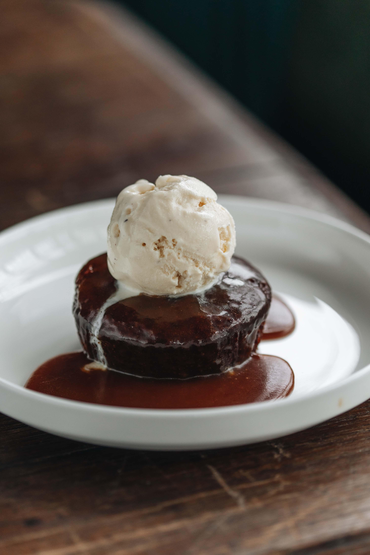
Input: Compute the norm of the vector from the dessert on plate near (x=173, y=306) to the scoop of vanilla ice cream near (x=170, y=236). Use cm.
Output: Straight line: 2.8 cm.
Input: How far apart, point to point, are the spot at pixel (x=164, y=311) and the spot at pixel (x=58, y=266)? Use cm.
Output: Around 9.7 cm.
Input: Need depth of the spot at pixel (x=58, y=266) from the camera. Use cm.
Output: Its depth is about 42.2 cm.
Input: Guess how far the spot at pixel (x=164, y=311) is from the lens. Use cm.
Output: It's roughly 34.3 cm from the lens.
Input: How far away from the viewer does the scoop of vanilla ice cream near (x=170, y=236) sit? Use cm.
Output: I'd estimate 34.4 cm.
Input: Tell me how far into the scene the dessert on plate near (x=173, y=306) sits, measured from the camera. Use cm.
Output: It's roughly 34.6 cm from the lens.
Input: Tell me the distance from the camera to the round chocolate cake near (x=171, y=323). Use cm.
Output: The camera is 33.8 cm from the round chocolate cake near (x=171, y=323).
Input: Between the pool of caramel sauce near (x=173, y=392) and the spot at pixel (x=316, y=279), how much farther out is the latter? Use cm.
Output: by 8.4 cm
